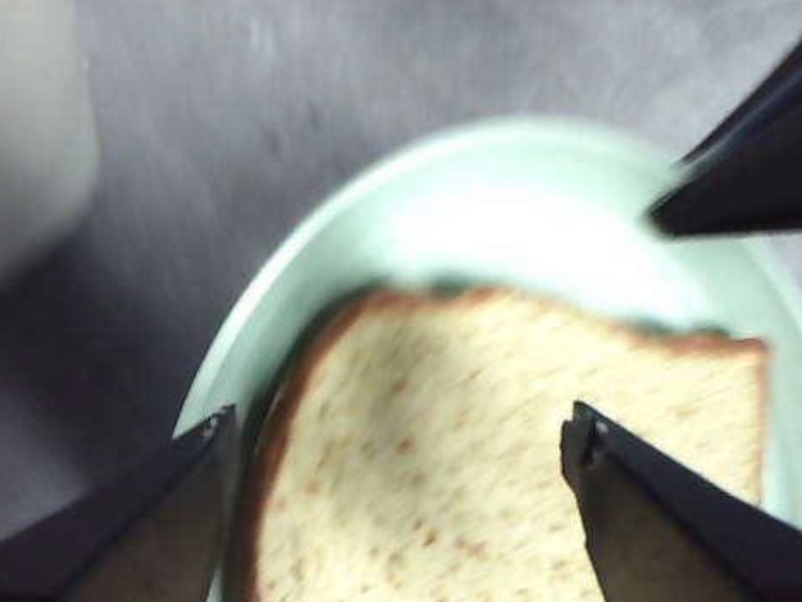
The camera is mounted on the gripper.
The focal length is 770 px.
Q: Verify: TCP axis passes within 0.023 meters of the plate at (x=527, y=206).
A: No
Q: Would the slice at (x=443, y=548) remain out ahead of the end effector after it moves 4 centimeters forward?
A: Yes
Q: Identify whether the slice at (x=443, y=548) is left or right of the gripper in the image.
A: Right
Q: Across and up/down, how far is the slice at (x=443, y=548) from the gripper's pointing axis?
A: Right 10 millimeters, down 67 millimeters
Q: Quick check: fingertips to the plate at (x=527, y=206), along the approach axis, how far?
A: Around 109 millimeters
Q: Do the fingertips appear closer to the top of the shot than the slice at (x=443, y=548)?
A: Yes
